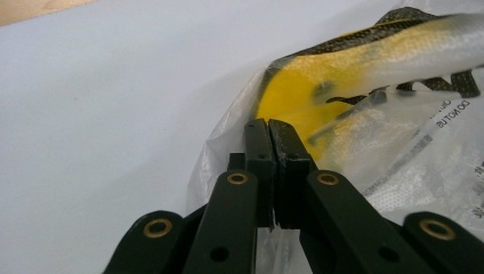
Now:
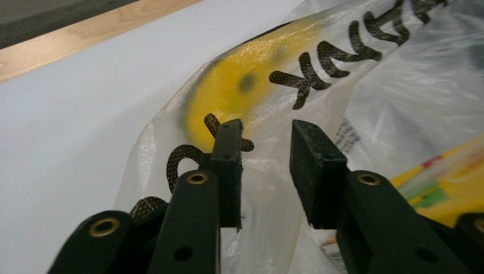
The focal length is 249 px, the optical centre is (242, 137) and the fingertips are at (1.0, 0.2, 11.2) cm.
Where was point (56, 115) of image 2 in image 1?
[108, 70]
